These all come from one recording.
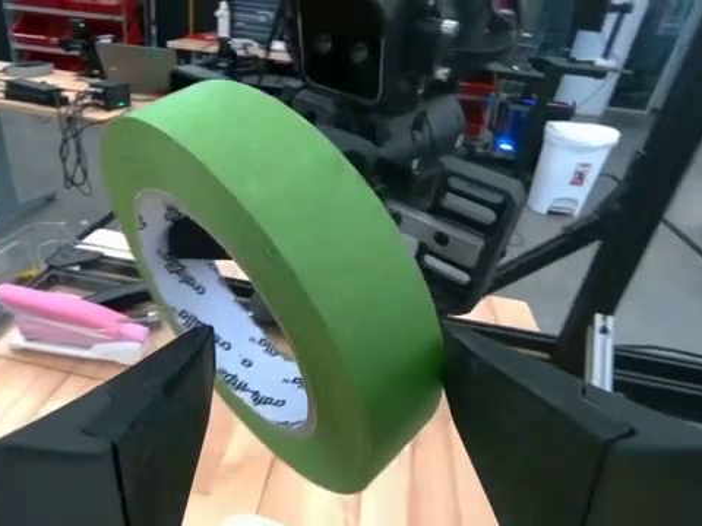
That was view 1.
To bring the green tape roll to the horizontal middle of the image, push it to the right.
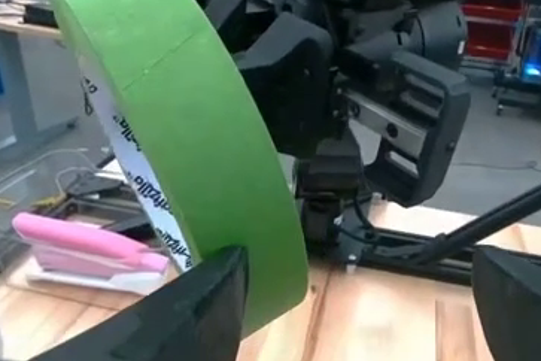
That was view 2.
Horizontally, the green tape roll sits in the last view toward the left.
